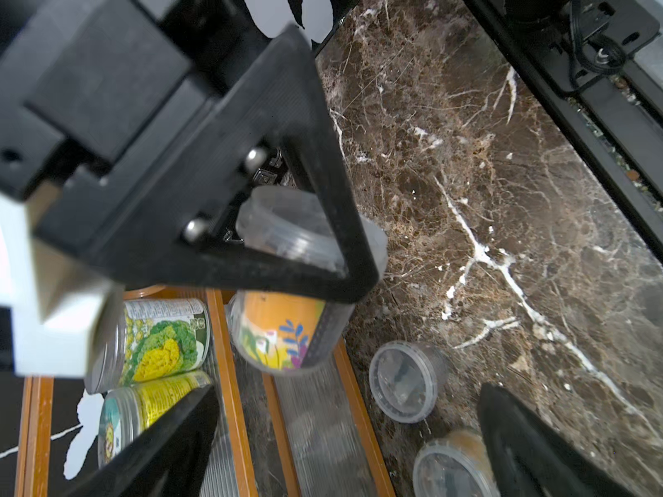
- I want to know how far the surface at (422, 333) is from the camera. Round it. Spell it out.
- thirteen inches
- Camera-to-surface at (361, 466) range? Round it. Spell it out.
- fourteen inches
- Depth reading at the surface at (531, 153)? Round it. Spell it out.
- ten inches
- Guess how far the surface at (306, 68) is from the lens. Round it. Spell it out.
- two inches
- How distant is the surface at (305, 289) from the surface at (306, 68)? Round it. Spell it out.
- two inches
